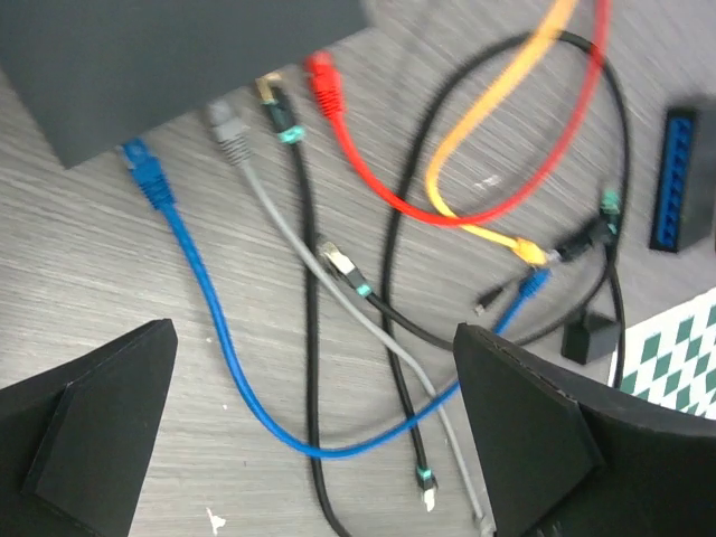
the surface at (220, 473) range from camera (millimeters) ... 291
dist the surface at (605, 339) to the surface at (255, 22) (millimeters) ... 410
camera range to the surface at (605, 339) (millimeters) ... 461
the surface at (220, 473) ↔ the surface at (300, 25) distance (millimeters) ... 256
sensor-to-surface at (300, 25) distance (millimeters) ... 221
the surface at (255, 22) depth (from camera) (millimeters) ... 208
